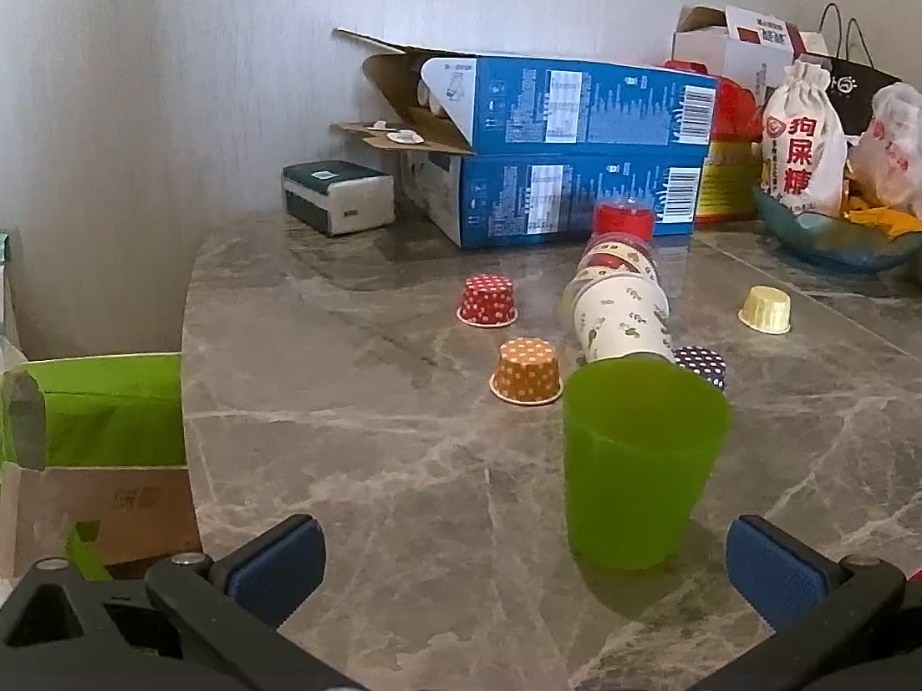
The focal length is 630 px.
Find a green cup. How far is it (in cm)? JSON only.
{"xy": [647, 428], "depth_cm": 28.0}
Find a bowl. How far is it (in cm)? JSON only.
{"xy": [842, 246], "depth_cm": 63.1}
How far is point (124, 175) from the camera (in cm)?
64.2
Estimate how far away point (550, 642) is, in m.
0.25
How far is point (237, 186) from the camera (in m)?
0.72
